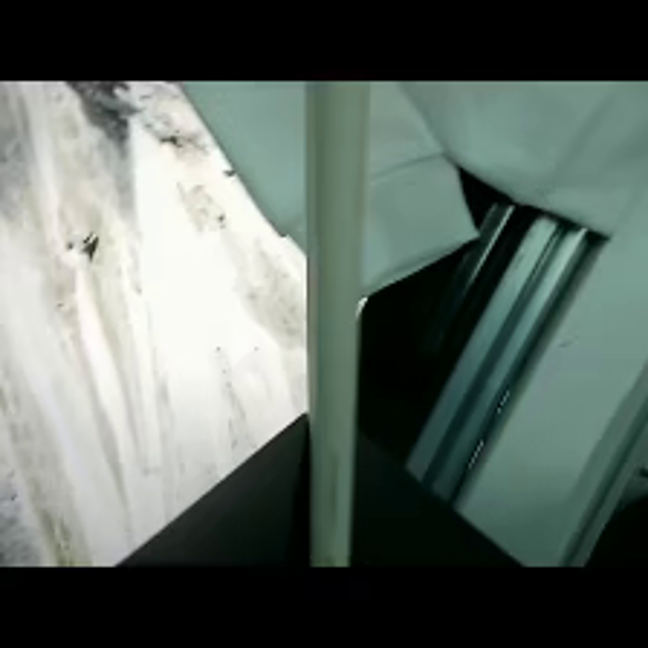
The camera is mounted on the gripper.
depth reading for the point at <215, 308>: 39.5 centimeters.
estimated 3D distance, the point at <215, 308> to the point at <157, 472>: 10.5 centimeters.
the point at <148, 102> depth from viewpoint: 37.4 centimeters.
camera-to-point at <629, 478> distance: 43.1 centimeters.
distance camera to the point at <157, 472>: 41.2 centimeters.
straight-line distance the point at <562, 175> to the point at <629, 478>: 19.2 centimeters.
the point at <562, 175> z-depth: 39.2 centimeters.
